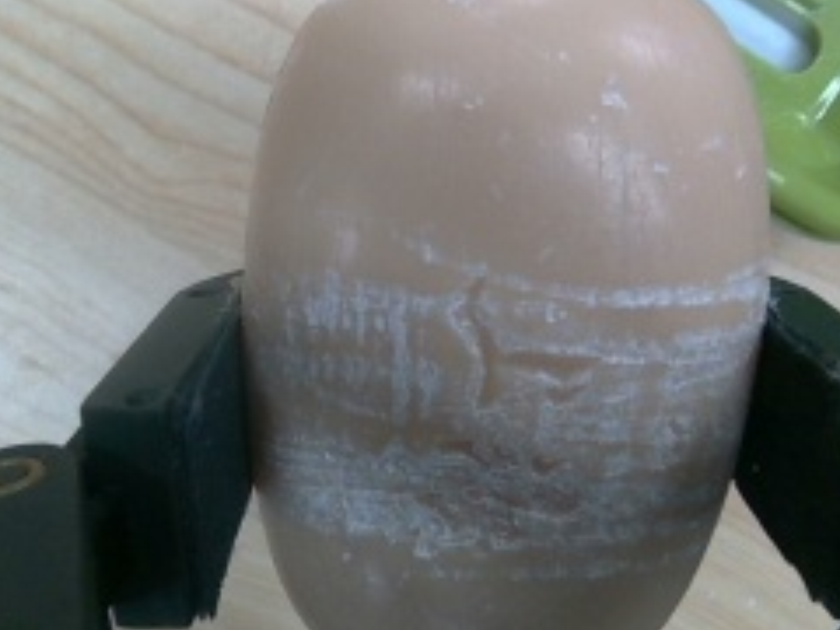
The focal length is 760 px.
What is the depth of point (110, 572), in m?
0.070
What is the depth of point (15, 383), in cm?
16.5
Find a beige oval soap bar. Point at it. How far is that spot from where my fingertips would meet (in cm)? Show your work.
Where the fingertips would meet: pixel (503, 344), depth ≈ 11.2 cm
Beige oval soap bar: pixel (502, 281), depth ≈ 6.9 cm
Forward = object depth - fingertip depth = 6.9 - 11.2 = -4.3 cm
Right of the fingertips ≈ -0.4 cm
Down from the fingertips ≈ -0.8 cm
Total distance = √(forward² + right² + down²) = √((-4.3)² + (-0.4)² + (-0.8)²) = 4.4 cm
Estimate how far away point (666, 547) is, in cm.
8.2
